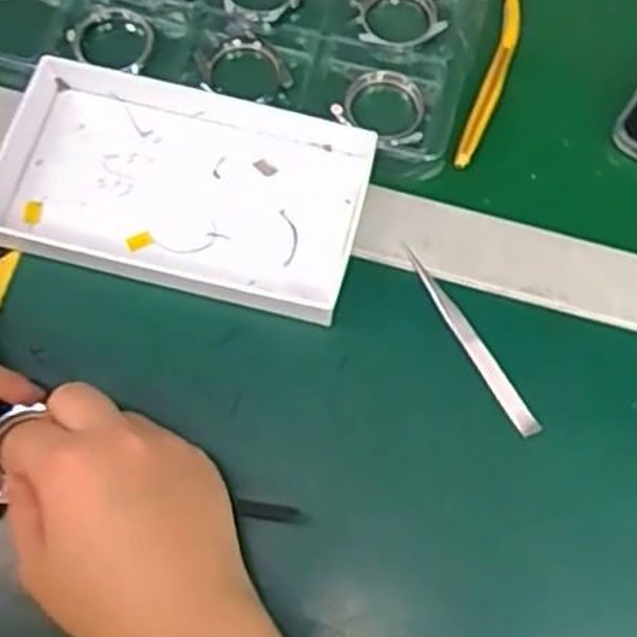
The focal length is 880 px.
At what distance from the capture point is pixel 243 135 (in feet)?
1.491

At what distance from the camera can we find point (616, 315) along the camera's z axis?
43.6cm

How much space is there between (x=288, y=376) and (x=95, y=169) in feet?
0.481

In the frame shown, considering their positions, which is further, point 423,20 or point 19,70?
point 423,20

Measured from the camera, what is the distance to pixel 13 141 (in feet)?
1.441

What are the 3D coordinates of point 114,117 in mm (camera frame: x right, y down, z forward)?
(-107, -105, 458)

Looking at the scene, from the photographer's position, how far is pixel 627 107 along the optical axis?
47.3cm

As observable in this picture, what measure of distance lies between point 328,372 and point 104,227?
0.135 meters

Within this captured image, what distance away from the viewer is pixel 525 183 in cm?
46.8

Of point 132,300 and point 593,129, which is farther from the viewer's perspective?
point 593,129

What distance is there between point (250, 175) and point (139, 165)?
2.25 inches

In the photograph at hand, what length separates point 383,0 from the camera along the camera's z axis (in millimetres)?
502

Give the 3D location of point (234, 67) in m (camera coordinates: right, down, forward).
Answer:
(-0.048, -0.143, 0.495)

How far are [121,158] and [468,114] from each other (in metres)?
0.186

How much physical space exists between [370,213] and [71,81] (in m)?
0.168

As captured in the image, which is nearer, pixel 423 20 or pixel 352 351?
pixel 352 351

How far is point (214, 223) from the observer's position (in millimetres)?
441

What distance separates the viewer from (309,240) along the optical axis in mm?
443

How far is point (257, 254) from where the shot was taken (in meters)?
0.437

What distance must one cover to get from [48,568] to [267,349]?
5.53 inches

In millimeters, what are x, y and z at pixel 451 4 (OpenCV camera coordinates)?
(76, -179, 492)
